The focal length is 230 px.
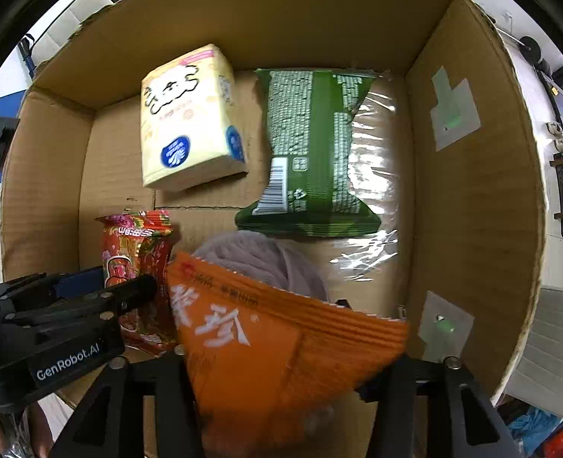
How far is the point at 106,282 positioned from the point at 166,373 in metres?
0.115

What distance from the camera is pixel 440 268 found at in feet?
0.320

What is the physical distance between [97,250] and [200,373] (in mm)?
188

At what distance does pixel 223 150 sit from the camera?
0.368ft

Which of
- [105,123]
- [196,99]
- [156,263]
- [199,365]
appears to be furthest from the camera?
[105,123]

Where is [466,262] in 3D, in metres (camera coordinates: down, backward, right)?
(0.013, -0.077, 0.081)

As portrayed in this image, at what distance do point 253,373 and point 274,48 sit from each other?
179mm

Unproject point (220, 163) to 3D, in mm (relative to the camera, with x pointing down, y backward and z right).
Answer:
(-36, -122, -34)

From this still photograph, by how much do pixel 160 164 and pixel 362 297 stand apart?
0.484 feet

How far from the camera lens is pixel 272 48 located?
0.124m

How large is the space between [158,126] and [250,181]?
0.232ft

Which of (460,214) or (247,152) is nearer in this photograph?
(460,214)

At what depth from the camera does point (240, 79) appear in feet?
0.489

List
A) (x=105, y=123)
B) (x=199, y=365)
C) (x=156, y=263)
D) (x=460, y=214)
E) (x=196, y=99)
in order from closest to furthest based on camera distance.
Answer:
(x=199, y=365) → (x=460, y=214) → (x=196, y=99) → (x=156, y=263) → (x=105, y=123)

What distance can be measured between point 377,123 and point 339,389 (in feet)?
0.497

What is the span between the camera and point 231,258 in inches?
5.55

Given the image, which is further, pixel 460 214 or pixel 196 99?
pixel 196 99

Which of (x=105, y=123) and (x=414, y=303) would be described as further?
(x=105, y=123)

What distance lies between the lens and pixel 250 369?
61 mm

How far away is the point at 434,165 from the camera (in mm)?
106

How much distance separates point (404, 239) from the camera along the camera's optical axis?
0.441 feet

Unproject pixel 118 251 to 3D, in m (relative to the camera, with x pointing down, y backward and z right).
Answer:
(0.013, -0.128, -0.110)

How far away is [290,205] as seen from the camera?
0.339 ft
